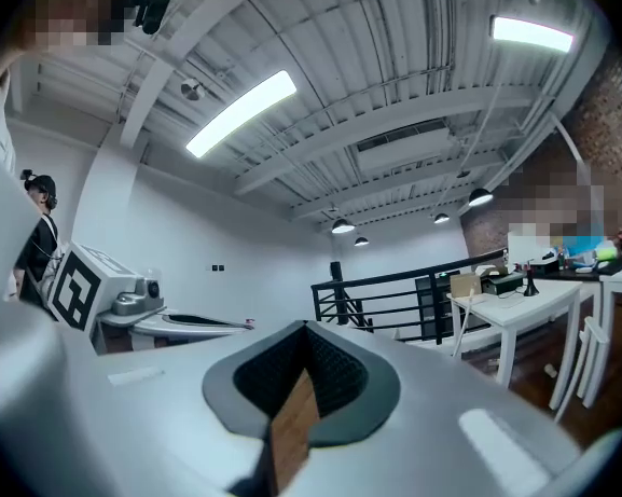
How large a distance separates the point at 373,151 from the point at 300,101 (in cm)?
122.4

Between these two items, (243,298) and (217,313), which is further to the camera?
(243,298)

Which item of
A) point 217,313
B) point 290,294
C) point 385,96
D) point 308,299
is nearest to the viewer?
point 385,96

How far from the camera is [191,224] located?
6.691 ft

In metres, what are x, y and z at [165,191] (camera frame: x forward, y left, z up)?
(1.691, 1.992, 0.760)

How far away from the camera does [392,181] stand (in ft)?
10.75

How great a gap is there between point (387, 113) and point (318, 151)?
104.2 cm

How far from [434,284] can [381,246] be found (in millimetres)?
5254

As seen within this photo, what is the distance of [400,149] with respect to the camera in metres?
2.02

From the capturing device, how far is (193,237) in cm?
204.9

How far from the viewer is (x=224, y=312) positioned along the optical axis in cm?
231.0

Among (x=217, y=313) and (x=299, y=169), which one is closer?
(x=217, y=313)

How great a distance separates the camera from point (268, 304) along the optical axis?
10.515 feet

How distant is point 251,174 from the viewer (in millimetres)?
2525

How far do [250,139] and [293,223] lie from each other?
9.047 feet

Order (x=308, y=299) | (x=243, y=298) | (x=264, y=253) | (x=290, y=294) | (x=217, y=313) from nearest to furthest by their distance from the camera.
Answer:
(x=217, y=313) → (x=243, y=298) → (x=264, y=253) → (x=290, y=294) → (x=308, y=299)

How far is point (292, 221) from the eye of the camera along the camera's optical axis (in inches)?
177.30

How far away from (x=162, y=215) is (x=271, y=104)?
6.296 ft

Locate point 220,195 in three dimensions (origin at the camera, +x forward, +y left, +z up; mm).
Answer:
(2522, 1576, 909)

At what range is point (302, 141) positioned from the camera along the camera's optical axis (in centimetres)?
209.9

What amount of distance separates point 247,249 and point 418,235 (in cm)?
630.3

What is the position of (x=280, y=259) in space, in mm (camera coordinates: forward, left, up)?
(3823, 718, -259)
